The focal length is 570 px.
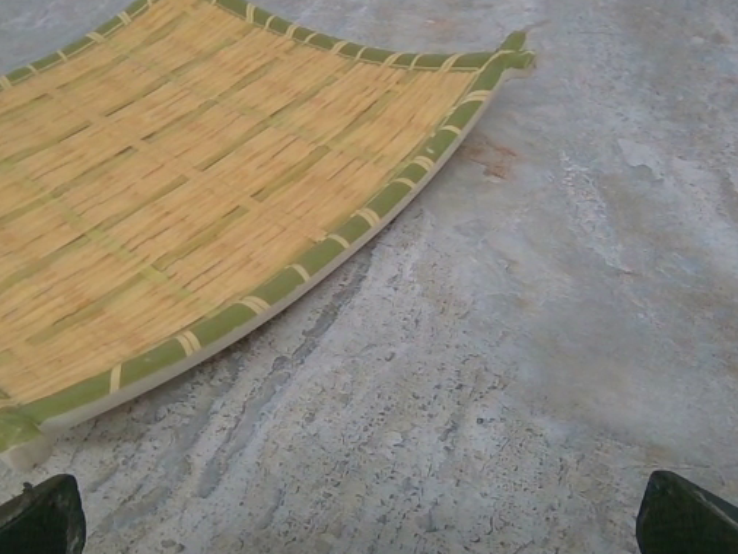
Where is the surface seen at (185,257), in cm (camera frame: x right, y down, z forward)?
(-5.8, -0.6, 17.9)

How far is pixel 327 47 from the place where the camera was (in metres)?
0.27

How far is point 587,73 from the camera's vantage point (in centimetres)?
26.0

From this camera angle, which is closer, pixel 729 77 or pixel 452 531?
pixel 452 531

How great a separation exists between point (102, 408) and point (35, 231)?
97 millimetres

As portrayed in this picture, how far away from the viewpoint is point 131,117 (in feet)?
0.80

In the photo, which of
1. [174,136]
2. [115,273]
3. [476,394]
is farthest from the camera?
[174,136]

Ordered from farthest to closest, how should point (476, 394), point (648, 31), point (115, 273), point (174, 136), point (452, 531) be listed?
point (648, 31)
point (174, 136)
point (115, 273)
point (476, 394)
point (452, 531)

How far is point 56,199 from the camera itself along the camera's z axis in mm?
207

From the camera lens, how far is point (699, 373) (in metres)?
0.15

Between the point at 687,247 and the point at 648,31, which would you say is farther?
the point at 648,31

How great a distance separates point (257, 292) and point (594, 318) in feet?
0.31

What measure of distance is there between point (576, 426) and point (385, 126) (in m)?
0.13

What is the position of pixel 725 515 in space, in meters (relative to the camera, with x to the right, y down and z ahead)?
(0.047, 0.031, 0.075)

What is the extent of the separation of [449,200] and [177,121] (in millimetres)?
122

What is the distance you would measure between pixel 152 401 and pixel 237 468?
0.108 ft

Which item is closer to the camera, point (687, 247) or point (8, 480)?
point (8, 480)

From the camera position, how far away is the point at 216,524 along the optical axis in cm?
12.7

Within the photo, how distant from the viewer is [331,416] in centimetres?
14.6

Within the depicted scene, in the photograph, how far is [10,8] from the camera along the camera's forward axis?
364 mm

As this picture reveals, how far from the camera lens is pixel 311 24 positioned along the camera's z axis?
31.4 cm

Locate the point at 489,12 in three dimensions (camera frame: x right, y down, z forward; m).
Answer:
(0.064, -0.141, 0.311)

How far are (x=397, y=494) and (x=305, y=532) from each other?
23 millimetres
